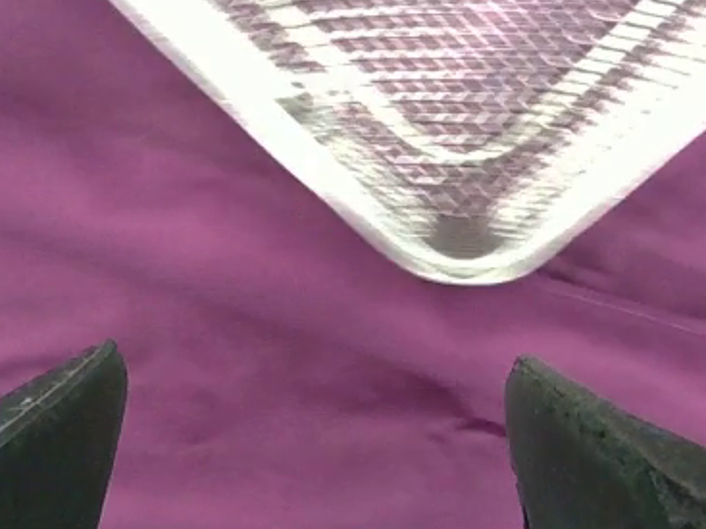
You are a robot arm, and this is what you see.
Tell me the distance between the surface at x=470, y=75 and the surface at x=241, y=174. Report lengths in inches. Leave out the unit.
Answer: 3
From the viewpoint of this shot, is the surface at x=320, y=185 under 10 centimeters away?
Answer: no
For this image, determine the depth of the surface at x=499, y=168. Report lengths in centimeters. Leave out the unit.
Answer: 27
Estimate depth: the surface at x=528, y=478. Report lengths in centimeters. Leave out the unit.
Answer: 13
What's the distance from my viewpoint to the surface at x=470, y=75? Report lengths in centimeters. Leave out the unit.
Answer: 26
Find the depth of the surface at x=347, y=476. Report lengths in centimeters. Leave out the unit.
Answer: 31
